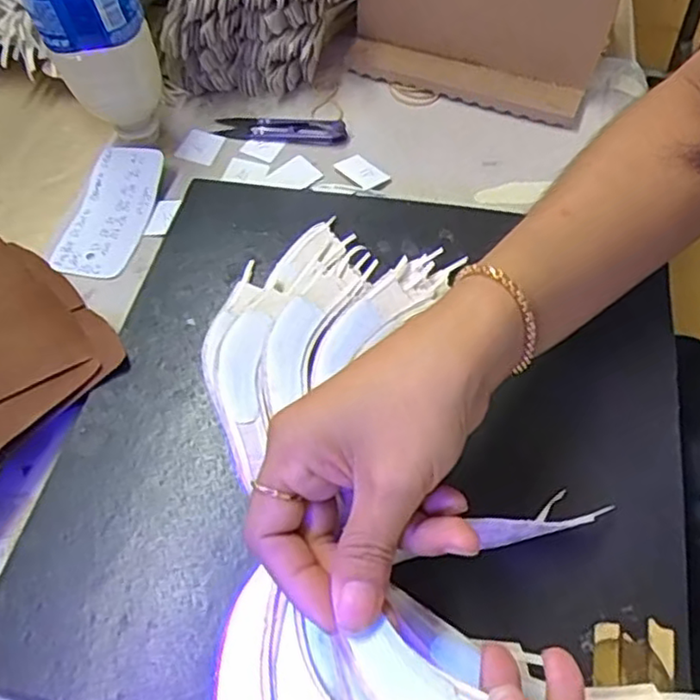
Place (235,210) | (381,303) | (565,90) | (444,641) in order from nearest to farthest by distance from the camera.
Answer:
(444,641) < (381,303) < (235,210) < (565,90)

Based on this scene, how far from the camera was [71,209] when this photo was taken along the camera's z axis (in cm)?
45.9

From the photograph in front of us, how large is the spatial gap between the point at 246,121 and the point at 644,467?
1.167ft

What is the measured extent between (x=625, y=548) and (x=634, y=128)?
20.2cm

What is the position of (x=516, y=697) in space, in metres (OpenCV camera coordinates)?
(0.055, 0.113, 0.226)

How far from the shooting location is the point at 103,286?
42.3cm

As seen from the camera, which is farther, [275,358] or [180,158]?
[180,158]

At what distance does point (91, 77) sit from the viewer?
0.413 m

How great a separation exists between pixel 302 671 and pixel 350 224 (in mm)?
248

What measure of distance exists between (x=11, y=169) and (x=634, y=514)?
0.467 meters

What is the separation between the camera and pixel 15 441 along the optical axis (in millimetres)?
346

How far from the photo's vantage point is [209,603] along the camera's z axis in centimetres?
30.7

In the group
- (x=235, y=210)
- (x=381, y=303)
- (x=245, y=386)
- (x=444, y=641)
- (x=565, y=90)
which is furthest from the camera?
(x=565, y=90)

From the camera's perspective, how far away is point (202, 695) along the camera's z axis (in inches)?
11.51

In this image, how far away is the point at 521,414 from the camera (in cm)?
35.2

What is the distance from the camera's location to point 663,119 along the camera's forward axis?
1.050 feet

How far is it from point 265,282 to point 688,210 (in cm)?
22.8

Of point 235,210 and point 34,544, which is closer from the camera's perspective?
point 34,544

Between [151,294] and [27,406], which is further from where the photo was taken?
[151,294]

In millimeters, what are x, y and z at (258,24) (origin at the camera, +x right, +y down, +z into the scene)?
(-67, -237, 464)

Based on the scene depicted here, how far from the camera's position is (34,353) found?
1.218 ft

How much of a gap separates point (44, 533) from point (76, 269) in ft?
0.584

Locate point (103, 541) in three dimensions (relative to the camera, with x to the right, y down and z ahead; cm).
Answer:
(-11.7, 9.0, 32.2)
